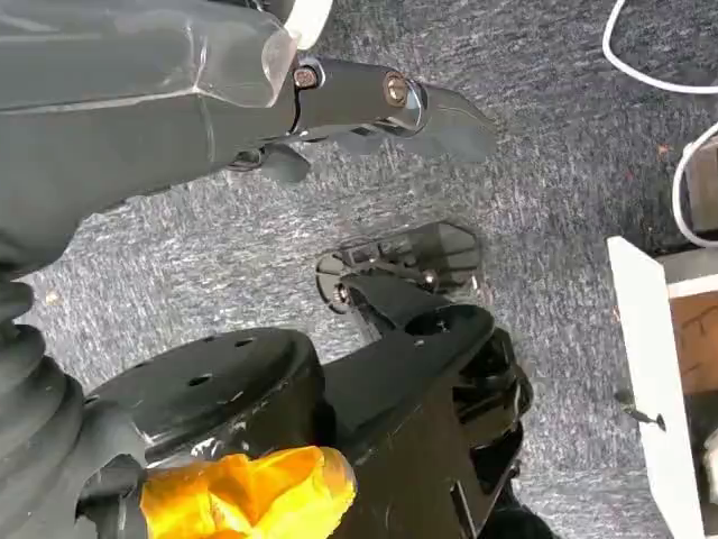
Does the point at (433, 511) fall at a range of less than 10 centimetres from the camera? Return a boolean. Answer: False
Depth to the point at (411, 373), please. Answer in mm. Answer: ~240 millimetres
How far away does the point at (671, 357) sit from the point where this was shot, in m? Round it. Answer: ~0.51 metres
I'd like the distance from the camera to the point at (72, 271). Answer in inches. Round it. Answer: ~34 inches
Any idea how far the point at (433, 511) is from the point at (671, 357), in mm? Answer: ~420 millimetres
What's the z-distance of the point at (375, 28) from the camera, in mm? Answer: ~630 millimetres
